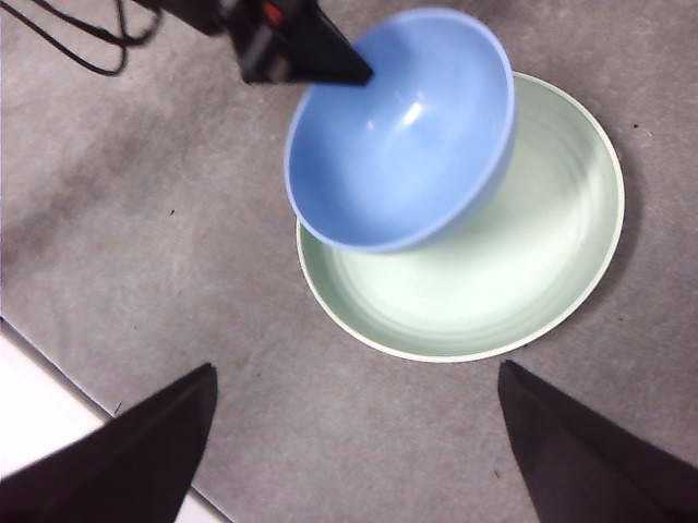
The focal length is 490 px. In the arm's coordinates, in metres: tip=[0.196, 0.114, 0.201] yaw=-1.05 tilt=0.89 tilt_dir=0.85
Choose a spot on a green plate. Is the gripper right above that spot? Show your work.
Green plate: pixel (478, 293)
Going straight down, the gripper lands at: (474, 446)
Offset right in the image ~ 0.013 m
Offset up in the image ~ 0.086 m
Image right, in the arm's axes = (cos(yaw), sin(yaw)) = (cos(-1.05), sin(-1.05)) = (0.498, -0.867)
Image up, in the arm's axes = (-sin(yaw), cos(yaw)) = (0.867, 0.498)
Move = offset right * image right + offset up * image up = 0.013 * (0.498, -0.867) + 0.086 * (0.867, 0.498) = (0.081, 0.032) m
New position = tip + move = (0.196, 0.114) + (0.081, 0.032) = (0.277, 0.146) m
Distance to move = sqrt(0.081**2 + 0.032**2) = 0.087 m
Lined up (within 0.02 m)? 0.087 >= 0.02, so no
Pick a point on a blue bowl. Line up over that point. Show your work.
Blue bowl: pixel (396, 158)
Going straight down, the gripper lands at: (474, 446)
Offset right in the image ~ -0.024 m
Offset up in the image ~ 0.165 m
Image right, in the arm's axes = (cos(yaw), sin(yaw)) = (cos(-1.05), sin(-1.05)) = (0.498, -0.867)
Image up, in the arm's axes = (-sin(yaw), cos(yaw)) = (0.867, 0.498)
Move = offset right * image right + offset up * image up = -0.024 * (0.498, -0.867) + 0.165 * (0.867, 0.498) = (0.131, 0.103) m
New position = tip + move = (0.196, 0.114) + (0.131, 0.103) = (0.327, 0.217) m
Distance to move = sqrt(0.131**2 + 0.103**2) = 0.167 m
Lined up already (within 0.02 m)? 0.167 >= 0.02, so no
